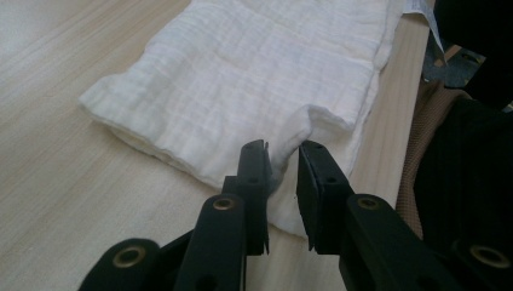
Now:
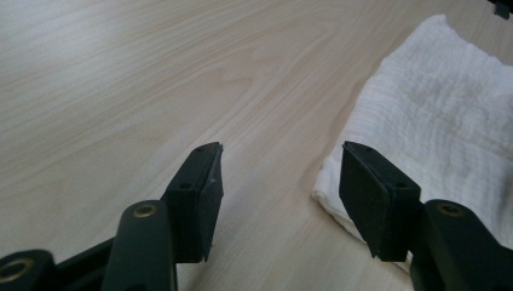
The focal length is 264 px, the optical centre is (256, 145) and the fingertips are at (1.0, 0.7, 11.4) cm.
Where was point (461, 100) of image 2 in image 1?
[309, 5]
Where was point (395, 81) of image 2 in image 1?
out of view
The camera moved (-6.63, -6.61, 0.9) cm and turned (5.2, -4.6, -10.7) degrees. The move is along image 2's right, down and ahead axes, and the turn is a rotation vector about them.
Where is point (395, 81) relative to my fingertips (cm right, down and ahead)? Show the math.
In image 1: out of view, so can't triangulate
Depth ≈ 22.2 cm
Right of the camera = (x - centre x) · depth / focal length = (395 - 256) · 22.2 / 264 = 11.7 cm
Down from the camera = (y - centre y) · depth / focal length = (81 - 145) · 22.2 / 264 = -5.4 cm
From the fingertips = (right, down, depth) - fingertips = (11.7, -5.4, 22.2) - (1.0, 0.7, 11.4) = (10.7, -6.1, 10.8) cm
Would closing now pinch that exact spot? no
